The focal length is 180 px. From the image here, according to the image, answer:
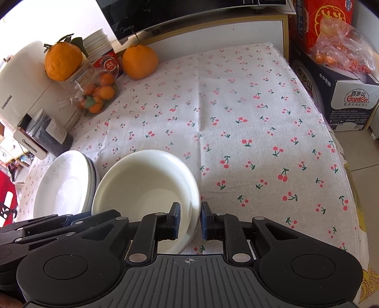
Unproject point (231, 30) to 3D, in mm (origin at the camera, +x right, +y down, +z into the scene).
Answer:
(113, -362, 371)

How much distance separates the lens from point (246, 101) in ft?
0.894

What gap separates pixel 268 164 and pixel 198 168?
0.090m

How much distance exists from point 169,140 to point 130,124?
0.102m

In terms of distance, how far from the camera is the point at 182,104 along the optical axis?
314 mm

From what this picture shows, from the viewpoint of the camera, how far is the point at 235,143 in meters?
0.236

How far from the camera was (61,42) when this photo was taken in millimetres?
249

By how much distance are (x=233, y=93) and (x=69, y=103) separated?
0.381m

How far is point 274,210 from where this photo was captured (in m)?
0.175

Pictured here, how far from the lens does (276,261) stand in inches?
1.97

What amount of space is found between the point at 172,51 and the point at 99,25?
27.6 centimetres

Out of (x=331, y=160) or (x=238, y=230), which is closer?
(x=238, y=230)

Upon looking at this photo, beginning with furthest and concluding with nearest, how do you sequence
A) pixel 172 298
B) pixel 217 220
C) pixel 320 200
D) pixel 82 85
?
pixel 82 85
pixel 320 200
pixel 217 220
pixel 172 298

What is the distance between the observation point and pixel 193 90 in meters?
0.327

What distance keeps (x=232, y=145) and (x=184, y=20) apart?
1.440 feet

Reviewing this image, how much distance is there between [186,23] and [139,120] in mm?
331

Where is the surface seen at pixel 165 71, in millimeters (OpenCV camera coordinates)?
(-63, -232, 404)

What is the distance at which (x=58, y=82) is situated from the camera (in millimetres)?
336

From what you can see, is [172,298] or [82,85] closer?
[172,298]

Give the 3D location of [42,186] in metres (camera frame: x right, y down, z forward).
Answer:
(-0.292, 0.046, 0.257)

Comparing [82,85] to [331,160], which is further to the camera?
[82,85]

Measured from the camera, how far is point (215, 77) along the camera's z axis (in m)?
0.330

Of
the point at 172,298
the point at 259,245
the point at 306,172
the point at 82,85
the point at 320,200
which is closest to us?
the point at 172,298
